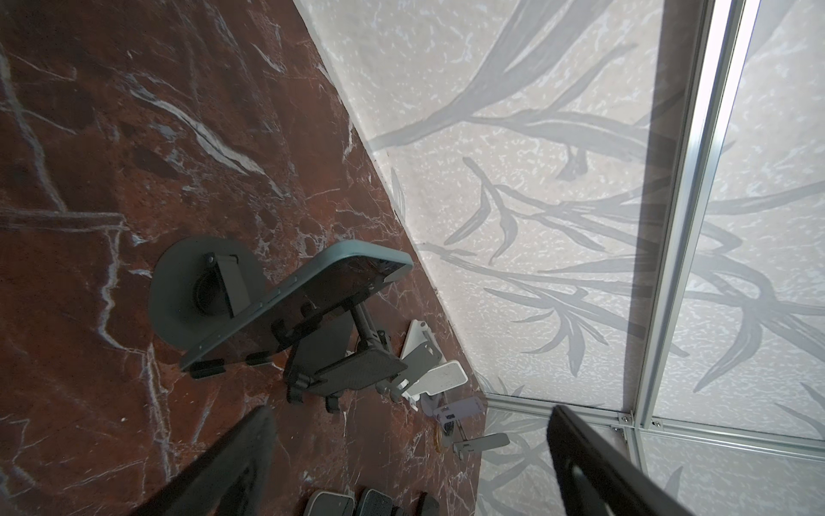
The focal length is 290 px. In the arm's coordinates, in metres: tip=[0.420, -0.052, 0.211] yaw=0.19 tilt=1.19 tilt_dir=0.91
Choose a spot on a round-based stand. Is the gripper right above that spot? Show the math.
Round-based stand: pixel (187, 299)
Going straight down, the gripper lands at: (130, 374)
Gap right in the picture ≈ 0.025 m
Gap up in the picture ≈ 0.045 m
Picture right, in the arm's axes = (cos(yaw), sin(yaw)) = (cos(0.19), sin(0.19)) = (0.982, 0.189)
Picture up, in the arm's axes = (-sin(yaw), cos(yaw)) = (-0.189, 0.982)
Move = gap right · picture right + gap up · picture up = 0.025 · (0.982, 0.189) + 0.045 · (-0.189, 0.982) = (0.016, 0.049) m
Target = tip + move = (0.420, -0.052) + (0.016, 0.049) = (0.436, -0.003) m
Length of the move = √(0.016² + 0.049²) = 0.052 m
Lined up (within 0.02 m)? 0.052 ≥ 0.02, so no
